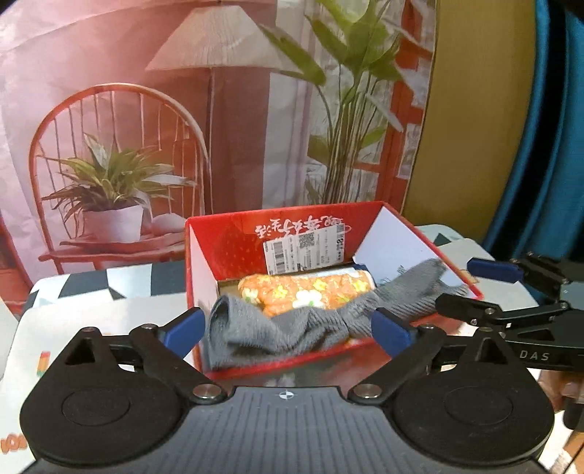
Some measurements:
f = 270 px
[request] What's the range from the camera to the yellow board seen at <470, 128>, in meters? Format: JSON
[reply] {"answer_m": 0.532}
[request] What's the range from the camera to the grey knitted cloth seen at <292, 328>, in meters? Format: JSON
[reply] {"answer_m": 0.220}
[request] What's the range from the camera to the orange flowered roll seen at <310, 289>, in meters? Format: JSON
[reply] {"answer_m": 0.326}
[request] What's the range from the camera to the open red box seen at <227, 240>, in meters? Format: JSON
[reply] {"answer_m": 0.369}
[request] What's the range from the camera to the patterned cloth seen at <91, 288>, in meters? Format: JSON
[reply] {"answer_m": 0.381}
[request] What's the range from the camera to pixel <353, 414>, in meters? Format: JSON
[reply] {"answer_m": 0.050}
